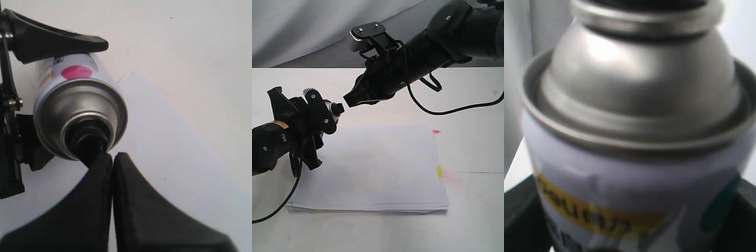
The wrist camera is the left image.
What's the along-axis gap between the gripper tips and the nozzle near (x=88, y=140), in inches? 1.1 in along the approach axis.
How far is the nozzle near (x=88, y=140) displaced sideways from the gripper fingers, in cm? Looks like 1.2 cm left.
